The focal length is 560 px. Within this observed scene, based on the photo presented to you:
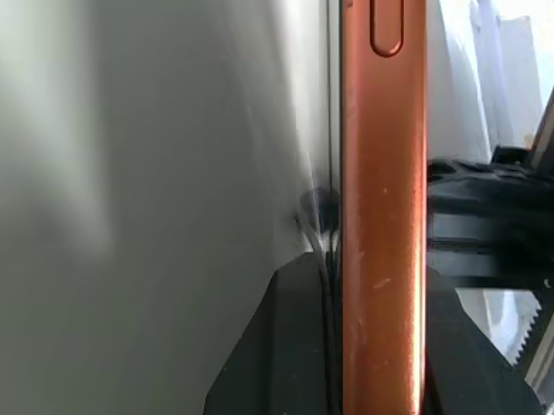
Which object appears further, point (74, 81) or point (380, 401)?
point (74, 81)

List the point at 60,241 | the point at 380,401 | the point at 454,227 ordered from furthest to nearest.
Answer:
the point at 454,227 > the point at 60,241 > the point at 380,401

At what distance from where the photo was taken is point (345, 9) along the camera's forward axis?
6.3 centimetres

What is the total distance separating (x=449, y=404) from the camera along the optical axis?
5.9 cm

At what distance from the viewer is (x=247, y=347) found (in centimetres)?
7.0

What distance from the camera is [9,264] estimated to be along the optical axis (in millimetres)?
74

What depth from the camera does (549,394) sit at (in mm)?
156

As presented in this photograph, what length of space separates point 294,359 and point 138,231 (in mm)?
36

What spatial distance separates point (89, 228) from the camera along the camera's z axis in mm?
83

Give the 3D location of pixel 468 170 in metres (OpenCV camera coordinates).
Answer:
(0.050, -0.010, 0.145)

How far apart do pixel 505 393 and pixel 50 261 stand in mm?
61

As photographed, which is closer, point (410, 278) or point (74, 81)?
point (410, 278)

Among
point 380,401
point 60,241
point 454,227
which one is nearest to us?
point 380,401

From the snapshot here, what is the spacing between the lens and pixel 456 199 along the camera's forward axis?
132mm

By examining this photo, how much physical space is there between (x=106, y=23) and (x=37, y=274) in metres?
0.04

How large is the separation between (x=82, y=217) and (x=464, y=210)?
8.9 cm

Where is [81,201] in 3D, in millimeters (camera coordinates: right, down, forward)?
(-28, -1, 82)

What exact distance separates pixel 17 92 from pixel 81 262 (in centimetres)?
2.5

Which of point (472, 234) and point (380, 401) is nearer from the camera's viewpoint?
point (380, 401)

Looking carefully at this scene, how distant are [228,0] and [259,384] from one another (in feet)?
0.27

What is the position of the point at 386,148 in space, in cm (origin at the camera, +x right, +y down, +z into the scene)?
(1.2, -0.6, 6.1)

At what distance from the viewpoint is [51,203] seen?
7.9cm

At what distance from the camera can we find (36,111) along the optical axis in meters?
0.08
